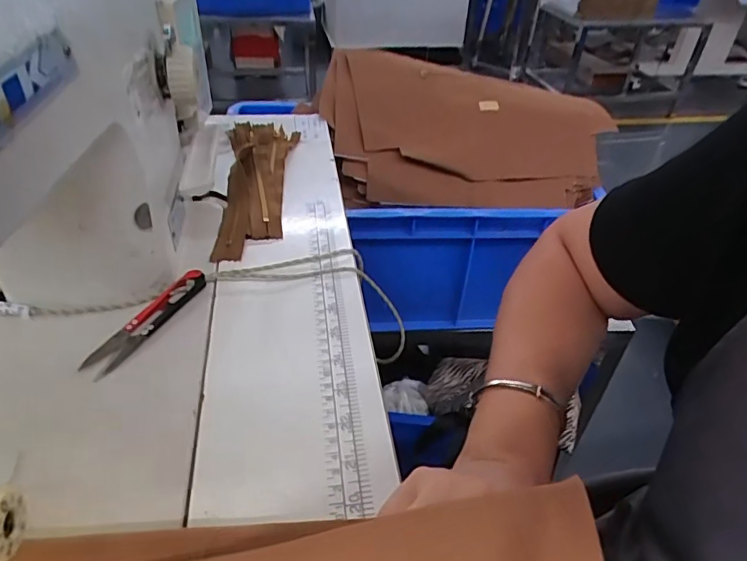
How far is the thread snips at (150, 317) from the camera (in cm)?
36.3
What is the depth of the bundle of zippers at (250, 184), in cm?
52.7
